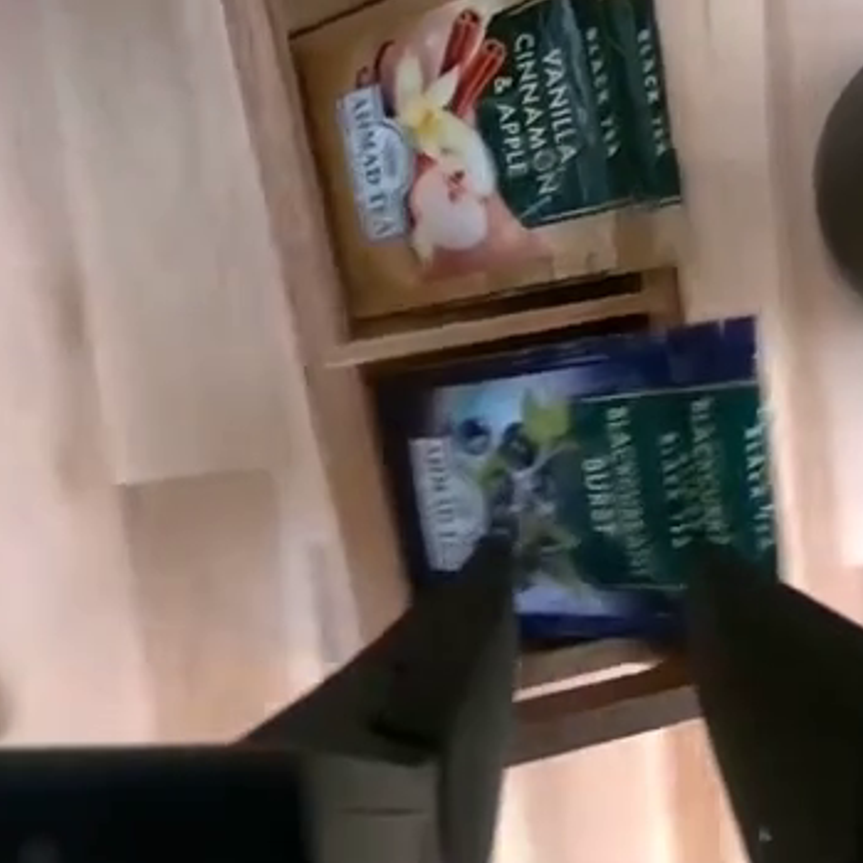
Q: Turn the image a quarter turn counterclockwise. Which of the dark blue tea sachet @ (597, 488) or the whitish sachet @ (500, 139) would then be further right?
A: the dark blue tea sachet
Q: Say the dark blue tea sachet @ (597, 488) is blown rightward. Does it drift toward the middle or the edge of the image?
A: the edge
